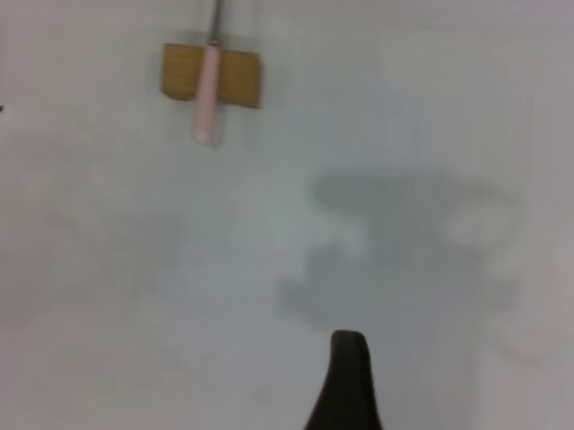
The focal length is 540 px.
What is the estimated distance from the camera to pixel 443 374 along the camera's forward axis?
14.64 inches

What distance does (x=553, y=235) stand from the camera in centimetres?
37.4

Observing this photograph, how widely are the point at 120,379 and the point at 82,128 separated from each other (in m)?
0.175

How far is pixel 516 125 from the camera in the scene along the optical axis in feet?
1.238

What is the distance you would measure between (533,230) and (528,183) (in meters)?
0.033

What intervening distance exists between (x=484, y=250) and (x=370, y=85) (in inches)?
5.42

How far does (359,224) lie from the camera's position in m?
0.376

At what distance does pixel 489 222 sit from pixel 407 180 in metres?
0.062

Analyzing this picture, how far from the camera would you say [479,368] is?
1.219 feet

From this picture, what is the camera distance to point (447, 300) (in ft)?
1.225

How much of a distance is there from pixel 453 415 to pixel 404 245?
0.118m

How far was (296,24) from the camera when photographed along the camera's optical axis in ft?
1.255

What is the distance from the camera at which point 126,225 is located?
14.91 inches

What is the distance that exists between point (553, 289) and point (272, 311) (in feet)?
0.627

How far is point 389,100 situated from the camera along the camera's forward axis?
37.9 centimetres

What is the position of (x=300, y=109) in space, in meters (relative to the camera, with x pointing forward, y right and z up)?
(0.380, 0.013, 0.077)

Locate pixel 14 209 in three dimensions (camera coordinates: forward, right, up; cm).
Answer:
(38.0, -18.5, 0.7)

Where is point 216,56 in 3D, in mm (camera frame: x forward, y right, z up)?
(354, -42, 106)
